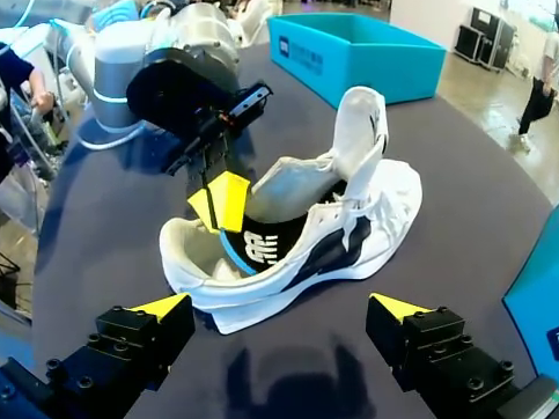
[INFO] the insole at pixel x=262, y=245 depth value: 20 centimetres.
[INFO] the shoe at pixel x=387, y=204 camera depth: 20 centimetres.
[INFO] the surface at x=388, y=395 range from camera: 17 centimetres.
